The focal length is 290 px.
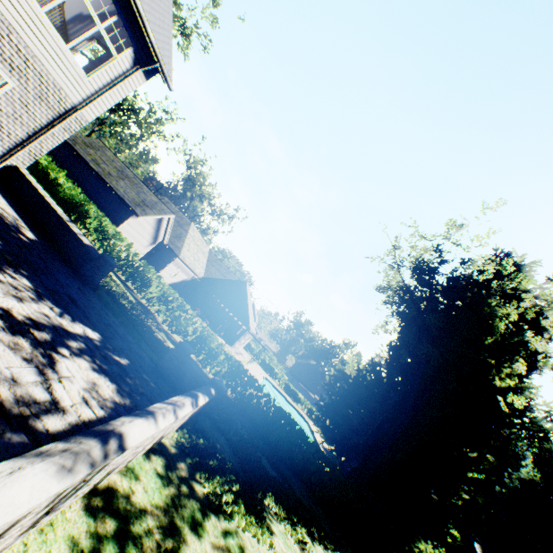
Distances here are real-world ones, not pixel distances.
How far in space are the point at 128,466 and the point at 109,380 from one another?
70.6 inches

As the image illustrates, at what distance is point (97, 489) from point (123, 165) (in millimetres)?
28959

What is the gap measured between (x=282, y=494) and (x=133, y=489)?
6493 millimetres

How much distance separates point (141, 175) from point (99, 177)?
5073cm

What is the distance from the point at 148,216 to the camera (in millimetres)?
22816

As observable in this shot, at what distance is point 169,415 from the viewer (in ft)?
13.9

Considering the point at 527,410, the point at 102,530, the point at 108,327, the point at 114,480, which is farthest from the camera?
the point at 527,410

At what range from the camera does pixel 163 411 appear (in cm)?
412

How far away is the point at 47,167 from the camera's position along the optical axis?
774 inches

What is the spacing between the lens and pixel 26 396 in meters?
3.53

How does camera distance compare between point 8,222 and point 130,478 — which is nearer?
point 130,478

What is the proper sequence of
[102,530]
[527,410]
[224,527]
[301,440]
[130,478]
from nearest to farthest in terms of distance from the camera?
[102,530] → [130,478] → [224,527] → [301,440] → [527,410]

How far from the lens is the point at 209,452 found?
6274mm

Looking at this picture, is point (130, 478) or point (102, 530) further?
point (130, 478)

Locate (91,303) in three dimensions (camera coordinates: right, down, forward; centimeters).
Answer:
(-496, 73, 763)

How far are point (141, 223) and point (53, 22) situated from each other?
1373 cm

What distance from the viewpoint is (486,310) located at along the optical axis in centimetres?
1652

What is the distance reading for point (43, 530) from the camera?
2.59 meters

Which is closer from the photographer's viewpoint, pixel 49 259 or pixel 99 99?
pixel 49 259

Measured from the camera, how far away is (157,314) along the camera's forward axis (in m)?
18.0

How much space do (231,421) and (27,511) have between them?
1214cm

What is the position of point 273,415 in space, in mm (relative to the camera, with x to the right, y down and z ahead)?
(-188, 7496, 15443)

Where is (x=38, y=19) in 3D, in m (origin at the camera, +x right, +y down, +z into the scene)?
(-6.32, -6.81, 7.49)
